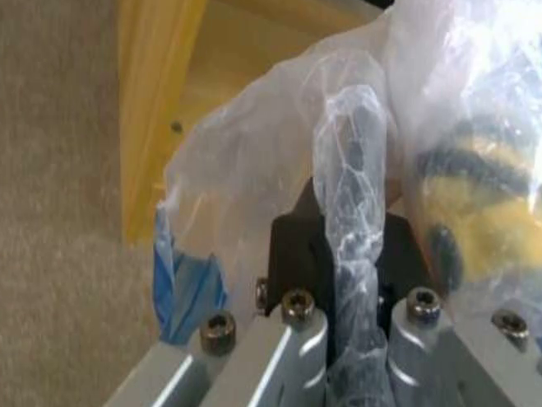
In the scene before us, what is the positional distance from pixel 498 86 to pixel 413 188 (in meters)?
0.034

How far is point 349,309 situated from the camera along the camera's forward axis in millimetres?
102

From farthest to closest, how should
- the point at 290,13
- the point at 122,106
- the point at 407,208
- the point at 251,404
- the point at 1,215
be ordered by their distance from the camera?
the point at 290,13 → the point at 122,106 → the point at 1,215 → the point at 407,208 → the point at 251,404

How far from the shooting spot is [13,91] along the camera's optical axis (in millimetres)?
530

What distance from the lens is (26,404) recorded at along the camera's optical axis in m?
0.389

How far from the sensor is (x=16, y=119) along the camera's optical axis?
51.6cm

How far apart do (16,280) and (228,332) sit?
16.78 inches

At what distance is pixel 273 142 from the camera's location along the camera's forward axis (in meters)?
0.147

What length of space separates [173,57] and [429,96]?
300 millimetres

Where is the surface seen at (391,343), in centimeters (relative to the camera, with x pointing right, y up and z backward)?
(3.0, -2.6, -9.7)

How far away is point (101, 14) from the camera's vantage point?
0.661m

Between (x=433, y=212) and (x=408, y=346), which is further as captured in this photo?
(x=433, y=212)

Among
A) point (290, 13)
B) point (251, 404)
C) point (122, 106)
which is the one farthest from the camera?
point (290, 13)

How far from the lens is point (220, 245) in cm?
16.0

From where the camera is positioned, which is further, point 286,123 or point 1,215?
point 1,215

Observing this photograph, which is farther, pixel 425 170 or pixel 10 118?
pixel 10 118

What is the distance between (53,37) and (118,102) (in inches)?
4.60

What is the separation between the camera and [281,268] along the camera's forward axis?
4.17 inches

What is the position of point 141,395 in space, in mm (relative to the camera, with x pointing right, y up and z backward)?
(-24, -27, -76)

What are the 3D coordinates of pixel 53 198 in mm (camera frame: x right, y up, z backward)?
(-257, 4, -490)

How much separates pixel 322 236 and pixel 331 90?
0.118 ft

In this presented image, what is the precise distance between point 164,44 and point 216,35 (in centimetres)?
24.5

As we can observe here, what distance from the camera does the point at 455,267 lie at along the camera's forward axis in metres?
0.122
